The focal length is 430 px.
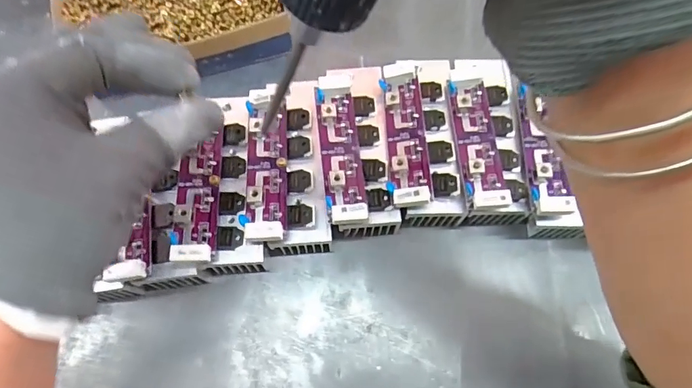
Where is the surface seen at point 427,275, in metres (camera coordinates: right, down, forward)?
(0.058, 0.058, 0.307)

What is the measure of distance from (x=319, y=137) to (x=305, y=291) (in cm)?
10.8

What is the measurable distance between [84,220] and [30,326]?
43mm

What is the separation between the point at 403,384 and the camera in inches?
11.08

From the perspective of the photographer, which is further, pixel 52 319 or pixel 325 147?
pixel 325 147

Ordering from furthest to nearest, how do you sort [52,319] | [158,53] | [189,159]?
[189,159] → [158,53] → [52,319]

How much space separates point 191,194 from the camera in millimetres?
281

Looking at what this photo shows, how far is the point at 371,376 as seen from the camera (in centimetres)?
28.3

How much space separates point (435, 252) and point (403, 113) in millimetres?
103

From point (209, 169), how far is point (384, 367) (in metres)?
0.174

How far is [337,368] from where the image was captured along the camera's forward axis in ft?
0.932

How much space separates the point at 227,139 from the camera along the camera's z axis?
299 mm

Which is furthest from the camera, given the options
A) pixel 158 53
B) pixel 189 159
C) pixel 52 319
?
pixel 189 159

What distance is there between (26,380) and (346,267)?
0.186m

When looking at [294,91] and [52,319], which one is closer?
[52,319]

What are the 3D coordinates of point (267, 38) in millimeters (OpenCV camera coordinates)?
(-63, -124, 347)

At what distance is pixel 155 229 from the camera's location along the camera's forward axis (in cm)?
27.8

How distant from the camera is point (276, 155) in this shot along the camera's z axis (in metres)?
0.294

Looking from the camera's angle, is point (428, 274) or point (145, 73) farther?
point (428, 274)

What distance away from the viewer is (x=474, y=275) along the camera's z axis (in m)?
0.308

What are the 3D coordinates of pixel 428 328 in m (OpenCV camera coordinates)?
(0.056, 0.091, 0.294)

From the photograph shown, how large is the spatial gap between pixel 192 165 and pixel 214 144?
0.068 feet

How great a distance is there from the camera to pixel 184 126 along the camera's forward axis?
190mm
